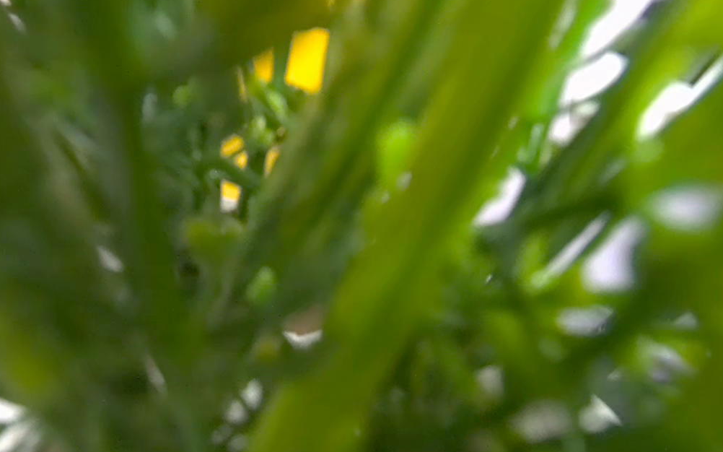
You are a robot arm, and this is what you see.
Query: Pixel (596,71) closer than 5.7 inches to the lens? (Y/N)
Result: Y.
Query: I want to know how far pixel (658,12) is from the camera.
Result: About 2 inches.
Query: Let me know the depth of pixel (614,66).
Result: About 3 inches.
